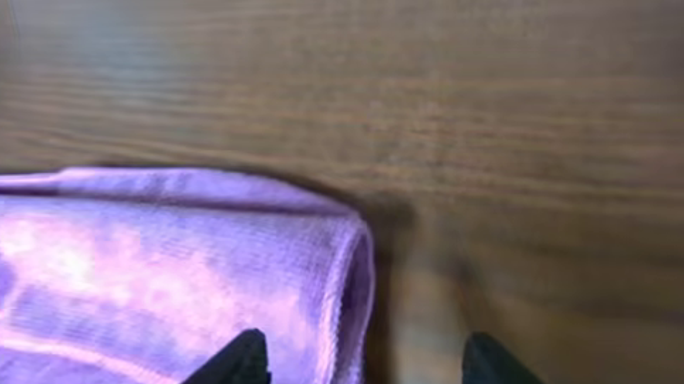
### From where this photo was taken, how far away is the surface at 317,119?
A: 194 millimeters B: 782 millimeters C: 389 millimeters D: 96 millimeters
A: 194 millimeters

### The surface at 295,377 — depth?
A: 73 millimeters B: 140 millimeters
B: 140 millimeters

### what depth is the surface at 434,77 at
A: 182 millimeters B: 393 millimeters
A: 182 millimeters

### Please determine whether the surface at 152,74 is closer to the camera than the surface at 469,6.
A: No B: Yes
A: No

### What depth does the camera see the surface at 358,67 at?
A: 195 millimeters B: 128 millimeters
A: 195 millimeters

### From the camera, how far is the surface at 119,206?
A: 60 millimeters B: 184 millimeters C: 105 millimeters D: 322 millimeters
B: 184 millimeters

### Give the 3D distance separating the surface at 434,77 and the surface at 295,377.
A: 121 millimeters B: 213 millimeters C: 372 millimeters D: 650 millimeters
A: 121 millimeters

